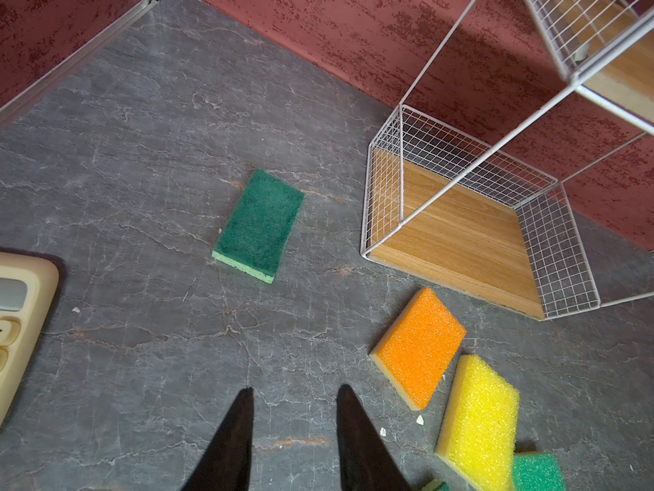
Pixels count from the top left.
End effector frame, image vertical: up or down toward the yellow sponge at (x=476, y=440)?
down
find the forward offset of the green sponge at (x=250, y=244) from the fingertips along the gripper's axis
7.9 inches
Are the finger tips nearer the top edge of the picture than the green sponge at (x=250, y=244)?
no
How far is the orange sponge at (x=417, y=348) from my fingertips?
10.2 inches
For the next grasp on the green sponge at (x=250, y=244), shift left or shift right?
left
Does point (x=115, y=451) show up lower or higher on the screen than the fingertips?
lower
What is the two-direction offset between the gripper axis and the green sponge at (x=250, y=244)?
1.7 inches left / 1.8 inches down
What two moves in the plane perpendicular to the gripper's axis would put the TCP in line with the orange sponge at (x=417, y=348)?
5.4 inches right / 5.8 inches down
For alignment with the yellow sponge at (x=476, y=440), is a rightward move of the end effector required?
yes
